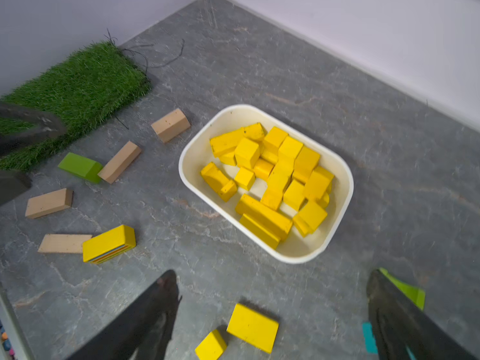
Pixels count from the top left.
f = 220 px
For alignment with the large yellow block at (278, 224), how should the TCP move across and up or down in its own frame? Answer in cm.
1 cm to the right / 14 cm down

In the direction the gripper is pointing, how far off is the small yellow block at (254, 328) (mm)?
about 95 mm

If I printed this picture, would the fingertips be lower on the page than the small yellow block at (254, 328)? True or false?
false

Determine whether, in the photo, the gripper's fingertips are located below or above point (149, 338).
above

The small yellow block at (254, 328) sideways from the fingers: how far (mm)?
20 mm to the left

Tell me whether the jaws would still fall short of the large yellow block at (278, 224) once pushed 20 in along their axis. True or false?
false

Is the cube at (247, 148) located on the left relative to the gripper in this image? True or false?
true

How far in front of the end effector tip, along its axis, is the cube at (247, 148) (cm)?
about 25 cm

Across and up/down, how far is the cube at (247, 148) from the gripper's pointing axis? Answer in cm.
4 cm to the left / 5 cm down

